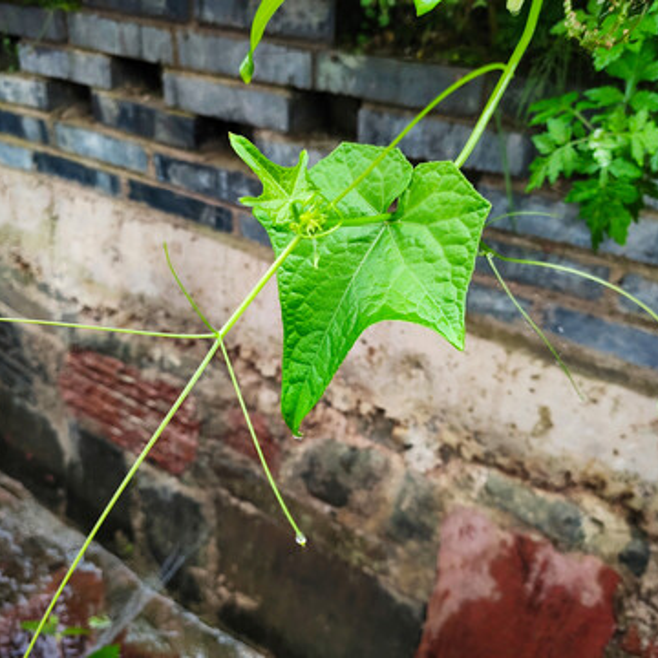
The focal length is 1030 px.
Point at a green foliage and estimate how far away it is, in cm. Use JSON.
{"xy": [364, 253], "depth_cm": 49.3}
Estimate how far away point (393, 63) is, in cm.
69.4
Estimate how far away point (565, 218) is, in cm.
68.6
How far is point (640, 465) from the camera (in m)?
0.739
